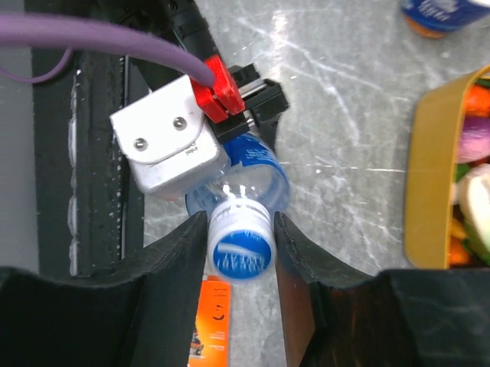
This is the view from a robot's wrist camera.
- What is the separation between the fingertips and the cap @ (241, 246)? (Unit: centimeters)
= 2.5
